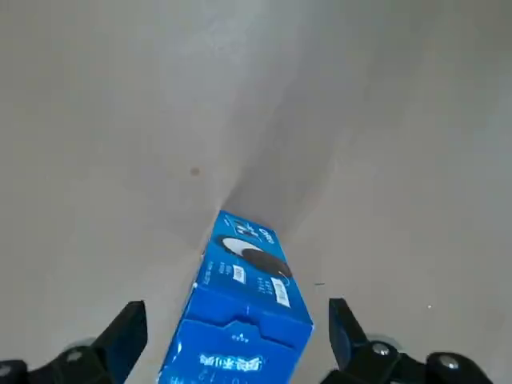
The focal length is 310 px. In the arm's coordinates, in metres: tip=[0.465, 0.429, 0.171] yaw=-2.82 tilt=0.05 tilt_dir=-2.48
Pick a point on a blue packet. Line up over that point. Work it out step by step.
Blue packet: at (244, 309)
Spot straight below the gripper: (240, 301)
Gap right in the image ~ 0.003 m
Gap up in the image ~ 0.003 m
Image right, in the arm's axes = (cos(yaw), sin(yaw)) = (cos(-2.82), sin(-2.82)) = (-0.949, -0.316)
Image up, in the arm's axes = (-sin(yaw), cos(yaw)) = (0.316, -0.949)
Move = gap right * image right + gap up * image up = 0.003 * (-0.949, -0.316) + 0.003 * (0.316, -0.949) = (-0.002, -0.004) m
Target = tip + move = (0.465, 0.429) + (-0.002, -0.004) = (0.463, 0.425) m
Distance to move = sqrt((-0.002)**2 + (-0.004)**2) = 0.004 m
Lined up before moving (within 0.02 m)? 0.004 < 0.02, so yes
